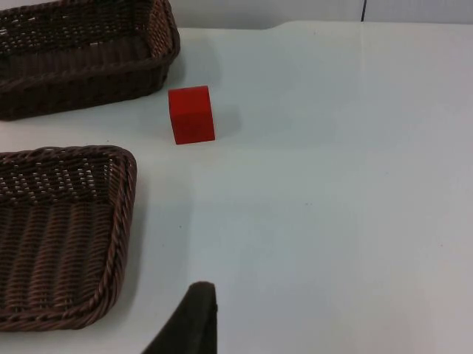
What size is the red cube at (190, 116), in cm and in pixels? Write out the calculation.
Real size ~ 6.7 cm
Endpoints: (187, 87), (194, 142)
Size in pixels = sqrt((194 - 187)**2 + (142 - 87)**2) = 55 px
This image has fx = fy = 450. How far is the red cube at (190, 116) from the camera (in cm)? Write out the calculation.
Distance = focal length * real size / size in pixels = 450 * 6.7 / 55 = 54.8 cm
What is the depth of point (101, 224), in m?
0.469
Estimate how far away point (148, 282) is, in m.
0.437
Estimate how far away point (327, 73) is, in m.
0.635
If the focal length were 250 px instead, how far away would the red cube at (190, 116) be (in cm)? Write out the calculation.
Distance = focal length * real size / size in pixels = 250 * 6.7 / 55 = 30.5 cm
